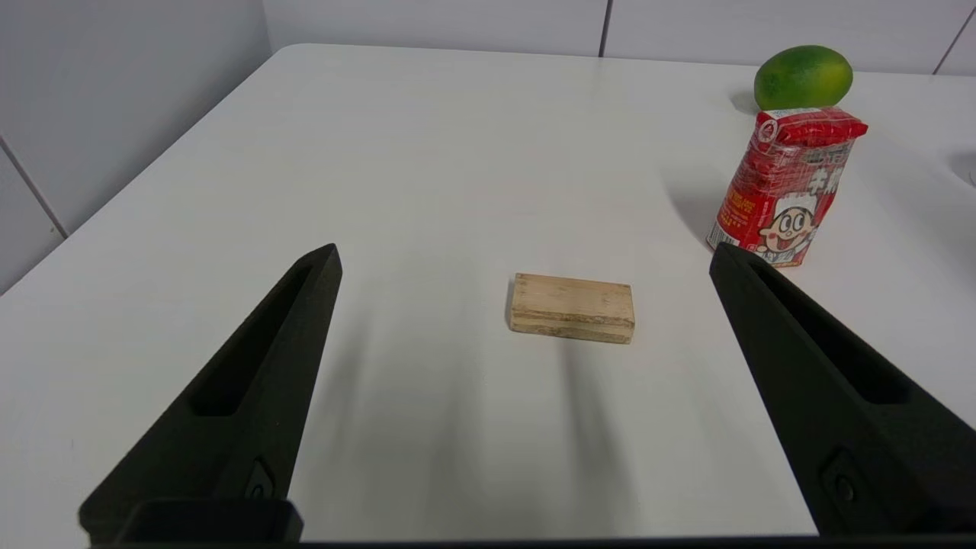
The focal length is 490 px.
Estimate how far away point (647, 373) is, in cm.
23.2
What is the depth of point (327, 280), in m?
0.113
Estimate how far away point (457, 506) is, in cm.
18.1
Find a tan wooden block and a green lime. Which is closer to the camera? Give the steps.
Tan wooden block: pixel (564, 307), depth ≈ 24.1 cm
Green lime: pixel (804, 77), depth ≈ 42.9 cm
Compare the depths: 24.1 < 42.9
Answer: tan wooden block
